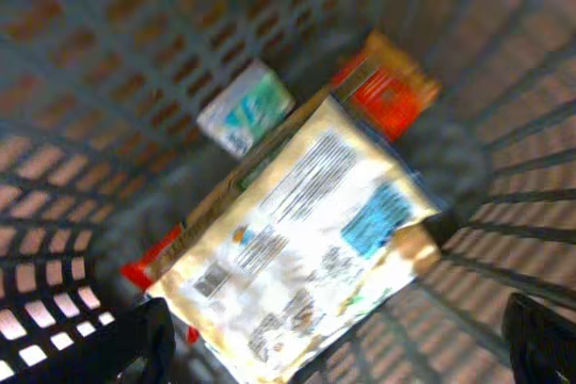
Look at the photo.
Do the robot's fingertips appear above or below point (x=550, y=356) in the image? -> Above
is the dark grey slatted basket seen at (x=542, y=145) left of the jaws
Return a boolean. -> False
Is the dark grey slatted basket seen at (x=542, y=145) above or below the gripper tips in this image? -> Above
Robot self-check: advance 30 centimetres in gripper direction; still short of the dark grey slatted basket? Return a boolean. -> False
